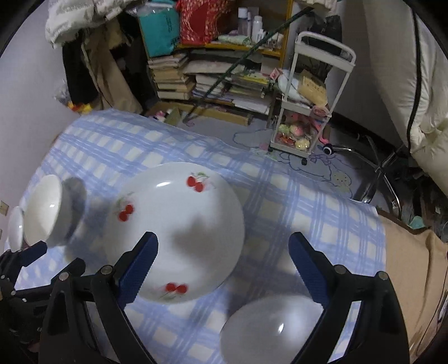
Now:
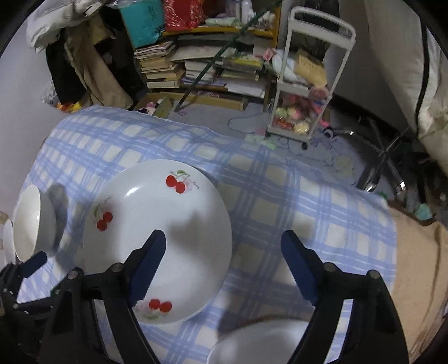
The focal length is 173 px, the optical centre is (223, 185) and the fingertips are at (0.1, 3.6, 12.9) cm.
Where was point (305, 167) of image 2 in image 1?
[304, 178]
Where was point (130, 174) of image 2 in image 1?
[154, 173]
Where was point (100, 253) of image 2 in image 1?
[120, 242]
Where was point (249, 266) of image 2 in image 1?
[256, 255]
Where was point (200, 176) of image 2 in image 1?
[219, 178]
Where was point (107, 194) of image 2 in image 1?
[131, 189]
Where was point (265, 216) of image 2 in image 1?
[269, 214]
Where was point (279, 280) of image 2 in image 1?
[282, 269]
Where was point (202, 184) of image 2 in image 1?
[219, 185]
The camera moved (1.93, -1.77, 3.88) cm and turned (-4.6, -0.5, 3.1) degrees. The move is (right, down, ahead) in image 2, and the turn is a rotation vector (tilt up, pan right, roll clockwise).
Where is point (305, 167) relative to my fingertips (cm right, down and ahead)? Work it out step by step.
Match in image 1: (304, 178)
Lens distortion: small
Without the rotation = (304, 178) rotated by (4.6, 0.5, -3.1) degrees = (306, 159)
Disparity in y = 159 − 167 = -8 px, too small to triangulate
Estimated depth ≈ 25.3 cm
Right of the camera ≈ 13.1 cm
Down from the camera ≈ -2.9 cm
Offset = (right, down, depth) − fingertips = (13.1, -2.9, 25.3) − (0.1, 3.6, 12.9) = (13.0, -6.5, 12.4) cm
Between the fingers? no
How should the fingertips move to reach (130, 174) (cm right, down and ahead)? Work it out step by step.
Match in image 1: (154, 173)
Lens distortion: too large to triangulate
Estimated depth ≈ 20.4 cm
Right of the camera ≈ -12.2 cm
Down from the camera ≈ -1.5 cm
Offset = (right, down, depth) − fingertips = (-12.2, -1.5, 20.4) − (0.1, 3.6, 12.9) = (-12.3, -5.1, 7.5) cm
Between the fingers? no
